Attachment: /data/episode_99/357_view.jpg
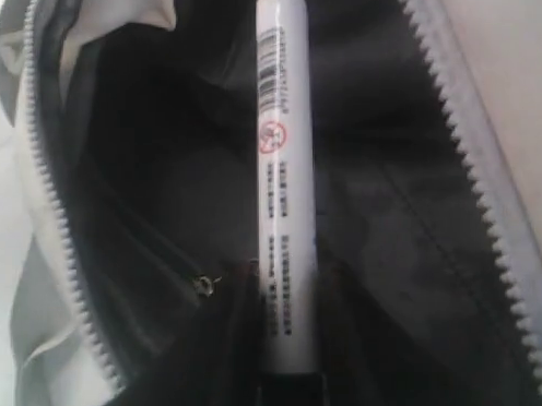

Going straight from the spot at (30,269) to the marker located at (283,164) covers 21.0 cm.
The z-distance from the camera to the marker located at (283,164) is 11.2 cm.
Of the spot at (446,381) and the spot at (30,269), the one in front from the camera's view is the spot at (446,381).
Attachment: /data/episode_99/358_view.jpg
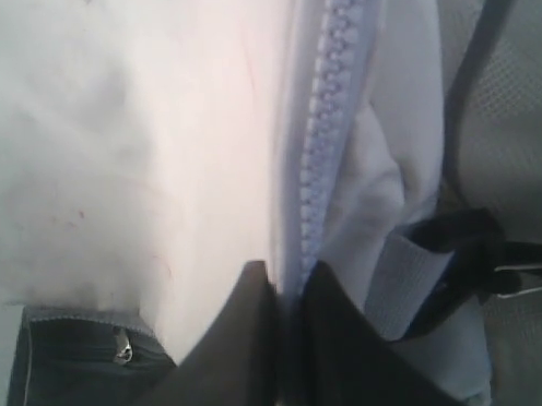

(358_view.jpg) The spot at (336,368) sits 7.8 cm from the camera.
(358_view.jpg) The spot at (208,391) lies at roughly 7.3 cm from the camera.
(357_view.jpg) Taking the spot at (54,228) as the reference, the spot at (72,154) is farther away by 2.6 cm.
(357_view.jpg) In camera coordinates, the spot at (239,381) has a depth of 8.2 cm.
